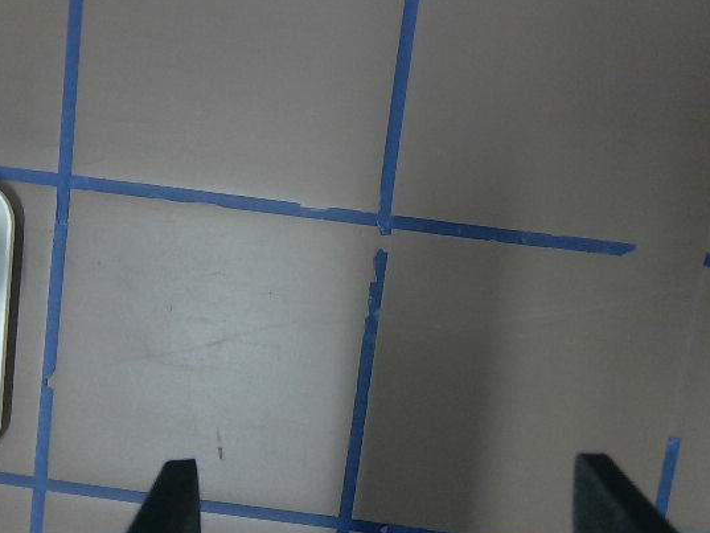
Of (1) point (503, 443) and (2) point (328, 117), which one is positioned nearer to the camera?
(2) point (328, 117)

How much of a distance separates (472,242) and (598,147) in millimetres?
113

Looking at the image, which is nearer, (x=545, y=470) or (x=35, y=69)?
(x=35, y=69)

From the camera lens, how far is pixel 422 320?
0.464 m

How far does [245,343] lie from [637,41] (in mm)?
360

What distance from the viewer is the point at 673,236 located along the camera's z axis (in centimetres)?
45.7

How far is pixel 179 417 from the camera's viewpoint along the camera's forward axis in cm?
47.3

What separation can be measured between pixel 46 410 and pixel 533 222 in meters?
0.398

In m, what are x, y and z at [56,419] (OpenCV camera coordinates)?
(-0.233, 0.119, 0.473)

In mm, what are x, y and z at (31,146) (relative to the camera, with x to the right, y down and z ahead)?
(-240, -89, 444)

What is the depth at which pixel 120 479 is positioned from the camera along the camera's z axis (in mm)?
480

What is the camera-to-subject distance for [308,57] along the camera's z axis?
43.7cm

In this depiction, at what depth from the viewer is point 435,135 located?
446 millimetres

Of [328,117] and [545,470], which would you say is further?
[545,470]

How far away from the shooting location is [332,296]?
1.513ft

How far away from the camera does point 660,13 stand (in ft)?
1.428

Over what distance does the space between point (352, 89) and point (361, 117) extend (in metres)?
0.021

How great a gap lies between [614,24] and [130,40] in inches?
13.64

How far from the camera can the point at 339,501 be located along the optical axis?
48.3 centimetres

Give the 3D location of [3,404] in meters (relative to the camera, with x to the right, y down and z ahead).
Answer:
(-0.273, 0.107, 0.471)

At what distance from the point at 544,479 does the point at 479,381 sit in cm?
9.3
